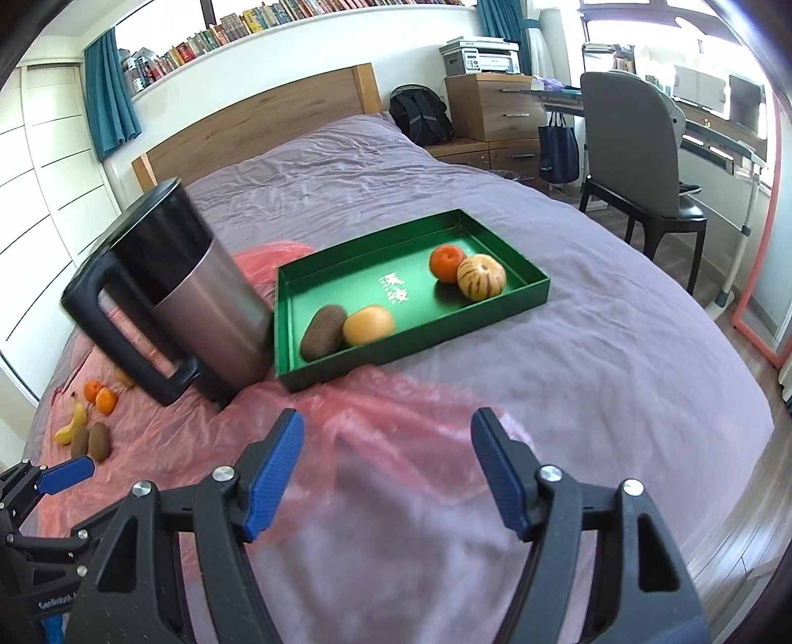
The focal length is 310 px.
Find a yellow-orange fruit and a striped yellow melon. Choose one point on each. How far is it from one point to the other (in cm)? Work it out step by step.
Yellow-orange fruit: at (369, 325), depth ≈ 28.2 cm
Striped yellow melon: at (480, 278), depth ≈ 30.3 cm
Difference across the image ≈ 12.4 cm
Depth difference = 30.3 - 28.2 = 2.1 cm
Straight-line distance = √(difference across the image² + depth difference²) = √(12.4² + 2.1²) = 12.6 cm
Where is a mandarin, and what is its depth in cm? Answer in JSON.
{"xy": [447, 264], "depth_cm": 34.0}
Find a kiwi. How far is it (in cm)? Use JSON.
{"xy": [324, 332], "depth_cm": 30.2}
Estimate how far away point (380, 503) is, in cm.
18.8
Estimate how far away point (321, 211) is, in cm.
65.3
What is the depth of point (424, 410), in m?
0.21
